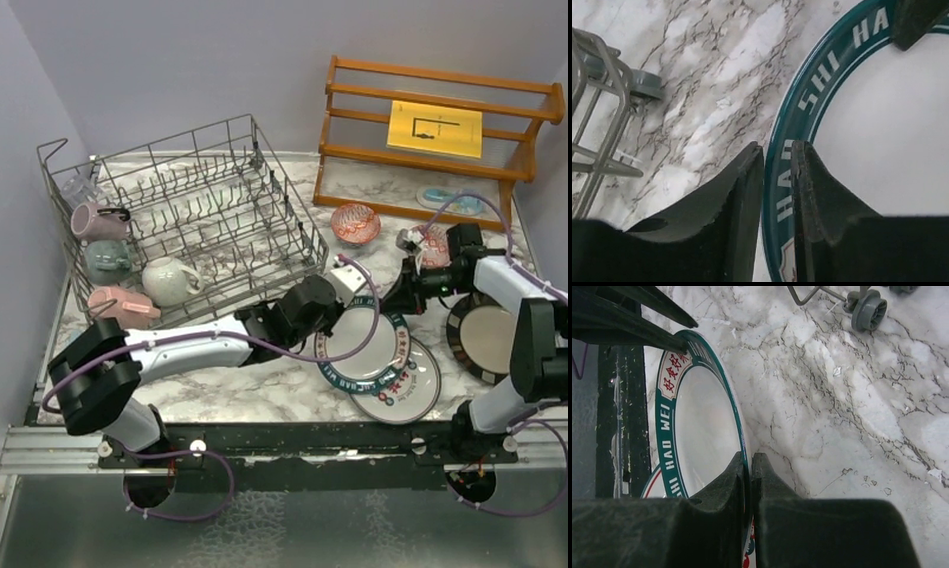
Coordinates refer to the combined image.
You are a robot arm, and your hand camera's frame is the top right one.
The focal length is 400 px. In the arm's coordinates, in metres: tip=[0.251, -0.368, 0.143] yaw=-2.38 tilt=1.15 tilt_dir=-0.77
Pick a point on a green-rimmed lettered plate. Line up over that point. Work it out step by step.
Green-rimmed lettered plate: at (925, 126)
Spot straight below the gripper: (780, 153)
Offset right in the image: about 0.070 m
Offset up in the image: about 0.019 m
Image right, in the arm's axes = (cos(yaw), sin(yaw)) = (cos(-2.38), sin(-2.38)) = (-0.724, -0.690)
Image up, in the arm's axes = (-sin(yaw), cos(yaw)) = (0.690, -0.724)
Move = offset right * image right + offset up * image up = 0.070 * (-0.724, -0.690) + 0.019 * (0.690, -0.724) = (-0.038, -0.062) m
Goal = tip + move = (0.251, -0.368) + (-0.038, -0.062) = (0.213, -0.430) m
Distance to move = sqrt((-0.038)^2 + (-0.062)^2) = 0.073 m
Lined up before moving (within 0.02 m)? 0.073 >= 0.02, so no
